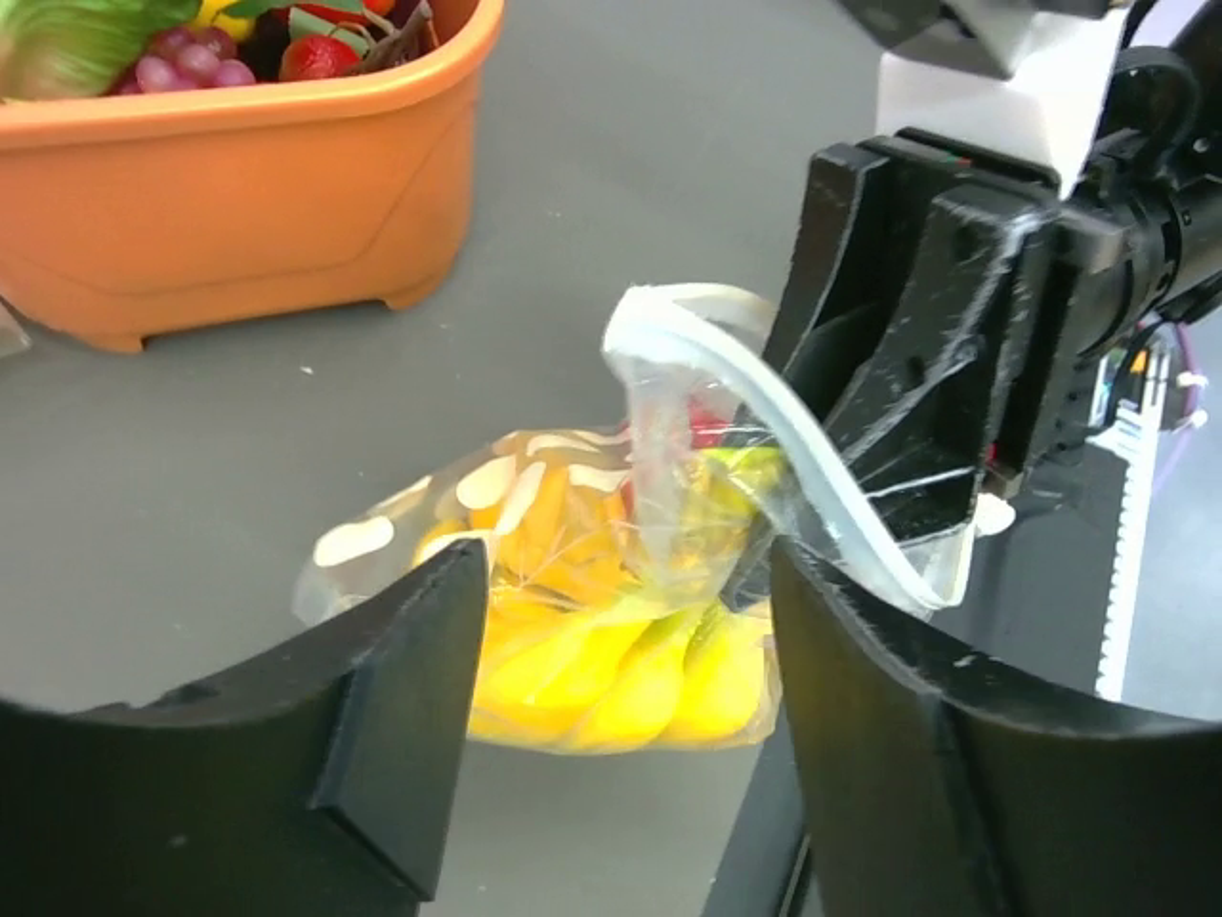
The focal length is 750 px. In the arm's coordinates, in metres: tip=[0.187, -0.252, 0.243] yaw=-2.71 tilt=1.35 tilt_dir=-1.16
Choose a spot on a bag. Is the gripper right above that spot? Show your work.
Bag: pixel (575, 591)
Spot straight below the gripper: (593, 646)
Offset right in the picture ≈ -0.006 m
Offset up in the picture ≈ 0.015 m
Picture right, in the arm's axes = (cos(yaw), sin(yaw)) = (cos(-2.71), sin(-2.71)) = (-0.908, -0.418)
Picture up, in the arm's axes = (-sin(yaw), cos(yaw)) = (0.418, -0.908)
Move = offset right × picture right + offset up × picture up = -0.006 × (-0.908, -0.418) + 0.015 × (0.418, -0.908) = (0.012, -0.011) m
New position = tip + move = (0.187, -0.252) + (0.012, -0.011) = (0.199, -0.263) m
Length of the move = √(0.012² + (-0.011)²) = 0.016 m
Lined up (within 0.02 m)? 0.016 < 0.02, so yes
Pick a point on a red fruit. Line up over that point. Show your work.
Red fruit: pixel (316, 56)
Spot straight below the gripper: (593, 646)
Offset right in the picture ≈ -0.144 m
Offset up in the picture ≈ 0.294 m
Picture right, in the arm's axes = (cos(yaw), sin(yaw)) = (cos(-2.71), sin(-2.71)) = (-0.908, -0.418)
Picture up, in the arm's axes = (-sin(yaw), cos(yaw)) = (0.418, -0.908)
Move = offset right × picture right + offset up × picture up = -0.144 × (-0.908, -0.418) + 0.294 × (0.418, -0.908) = (0.254, -0.207) m
New position = tip + move = (0.187, -0.252) + (0.254, -0.207) = (0.441, -0.459) m
Length of the move = √(0.254² + (-0.207)²) = 0.328 m
Lined up before the move (within 0.02 m)? 0.328 ≥ 0.02, so no
